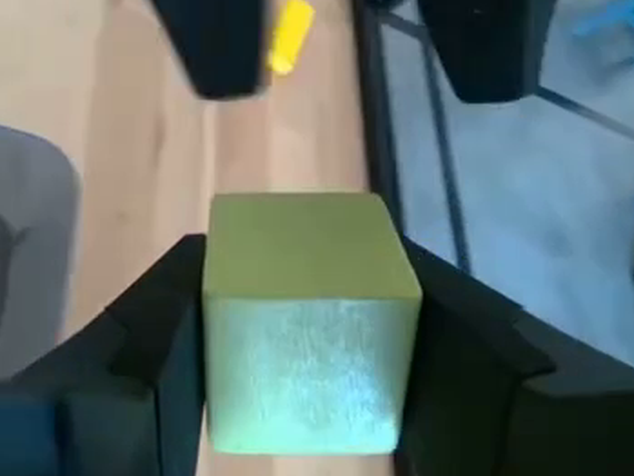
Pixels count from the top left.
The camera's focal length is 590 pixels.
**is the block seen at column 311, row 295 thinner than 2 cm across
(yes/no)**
No.

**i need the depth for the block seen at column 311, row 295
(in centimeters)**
8.6 cm.

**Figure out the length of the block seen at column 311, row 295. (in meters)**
0.044 m.

